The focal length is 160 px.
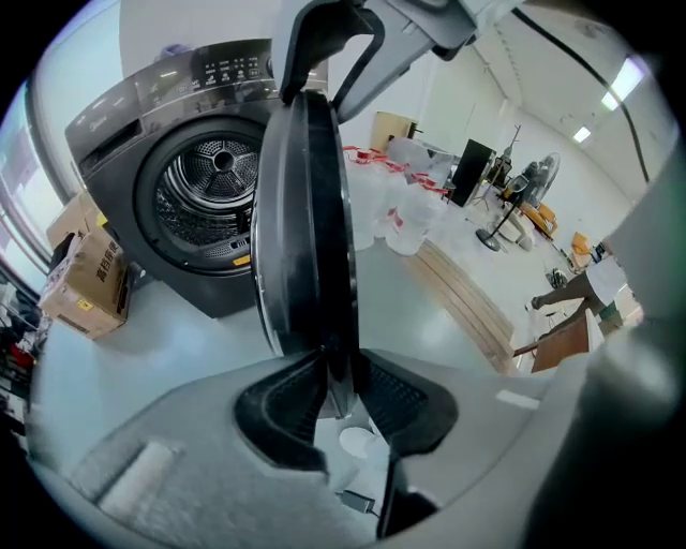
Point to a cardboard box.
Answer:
(92, 284)

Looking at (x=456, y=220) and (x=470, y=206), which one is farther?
(x=470, y=206)

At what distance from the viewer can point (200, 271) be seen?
452mm

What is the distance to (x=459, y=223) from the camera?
188.5 cm

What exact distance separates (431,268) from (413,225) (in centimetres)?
37.4

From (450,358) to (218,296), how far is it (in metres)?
1.087

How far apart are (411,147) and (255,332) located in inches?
69.72

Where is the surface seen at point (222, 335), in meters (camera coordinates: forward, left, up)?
(0.636, 0.554, -0.294)

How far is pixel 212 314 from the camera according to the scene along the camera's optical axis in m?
0.634

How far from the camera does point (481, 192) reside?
2.567 metres

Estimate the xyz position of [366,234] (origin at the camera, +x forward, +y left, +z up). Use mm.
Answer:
(923, -148, 224)

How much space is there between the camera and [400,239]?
3.415 feet

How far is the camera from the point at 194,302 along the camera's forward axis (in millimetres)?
524

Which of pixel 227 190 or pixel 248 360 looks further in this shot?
pixel 227 190

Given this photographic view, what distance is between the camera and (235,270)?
1.751 ft

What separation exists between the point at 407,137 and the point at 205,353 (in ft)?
7.660

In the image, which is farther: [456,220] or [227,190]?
[456,220]

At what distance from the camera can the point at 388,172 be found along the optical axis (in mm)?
821

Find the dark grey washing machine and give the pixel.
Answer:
(129,149)
